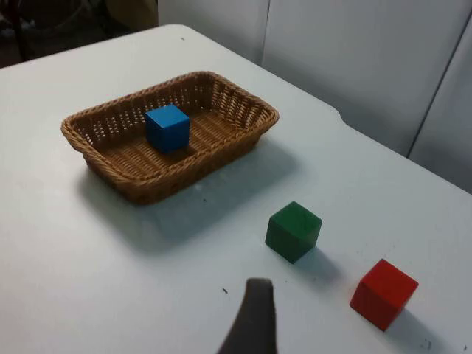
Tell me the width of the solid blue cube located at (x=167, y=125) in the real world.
2.9 inches or so.
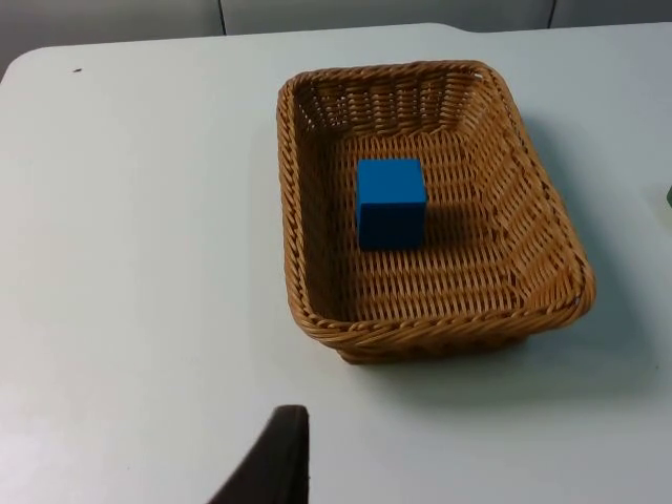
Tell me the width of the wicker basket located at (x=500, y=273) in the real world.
7.8 inches or so.
